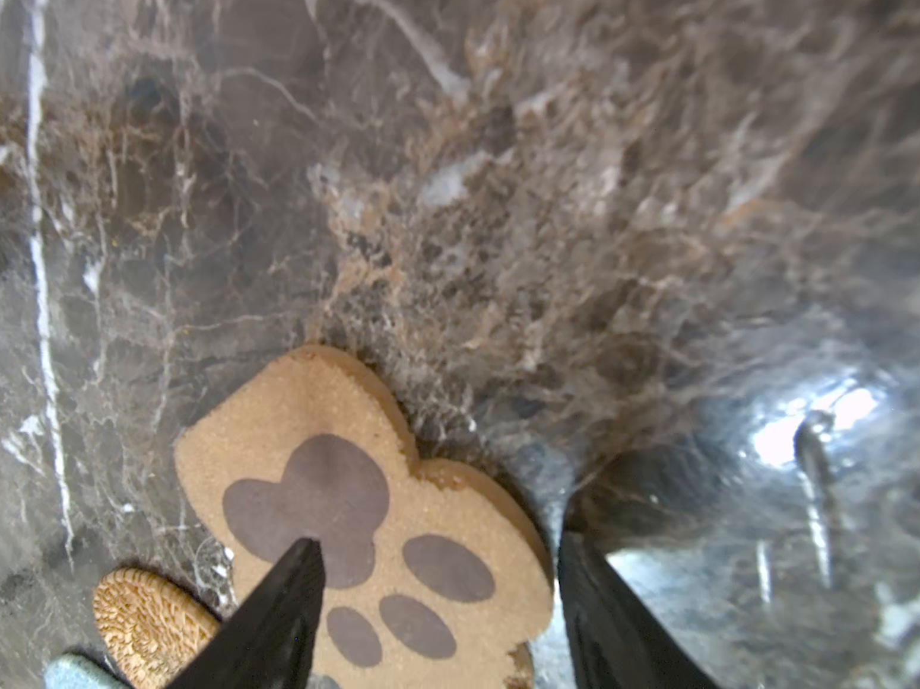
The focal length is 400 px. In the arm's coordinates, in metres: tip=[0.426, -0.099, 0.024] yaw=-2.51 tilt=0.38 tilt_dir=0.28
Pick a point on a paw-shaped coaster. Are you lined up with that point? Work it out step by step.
Paw-shaped coaster: at (297, 462)
Where the gripper would land: (451, 538)
Error right in the picture ≈ -0.045 m
Error up in the picture ≈ 0.009 m
Picture right, in the arm's axes = (cos(yaw), sin(yaw)) = (cos(-2.51), sin(-2.51)) = (-0.807, -0.590)
Picture up, in the arm's axes = (-sin(yaw), cos(yaw)) = (0.590, -0.807)
Move = error right × picture right + error up × picture up = -0.045 × (-0.807, -0.590) + 0.009 × (0.590, -0.807) = (0.042, 0.019) m
Target = tip + move = (0.426, -0.099) + (0.042, 0.019) = (0.468, -0.080) m
Distance to move = √(0.042² + 0.019²) = 0.046 m
Lined up (within 0.02 m)? 0.046 ≥ 0.02, so no
